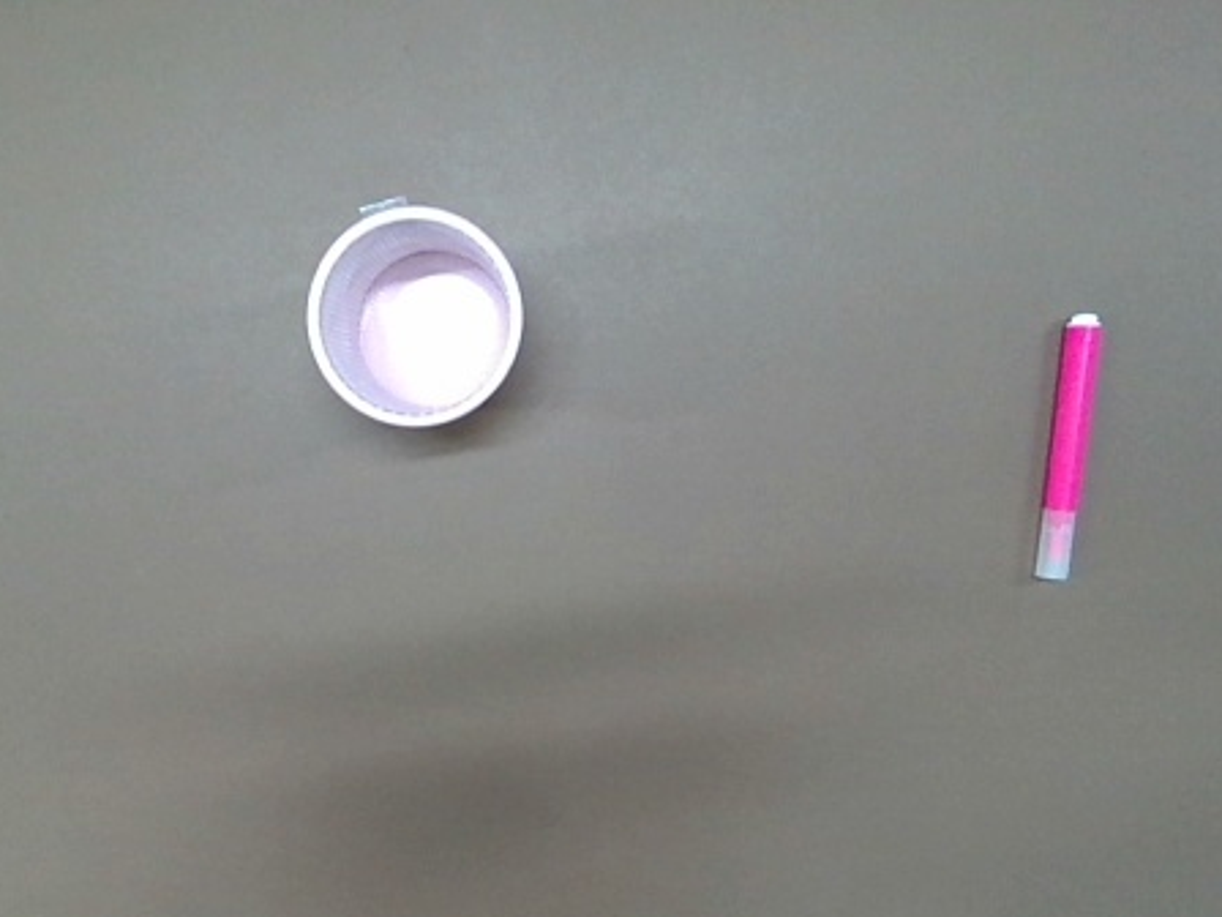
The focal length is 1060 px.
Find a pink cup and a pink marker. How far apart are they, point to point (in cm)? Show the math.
Pink cup: at (413, 315), depth ≈ 50.2 cm
Pink marker: at (1067, 451), depth ≈ 51.8 cm
Gap in the image plane ≈ 32.8 cm
Depth gap = 51.8 - 50.2 = 1.6 cm
Straight-line distance = √(gap in the image plane² + depth gap²) = √(32.8² + 1.6²) = 32.8 cm
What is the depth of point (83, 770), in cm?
57.7
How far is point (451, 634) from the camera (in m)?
0.555
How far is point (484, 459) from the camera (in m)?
0.537
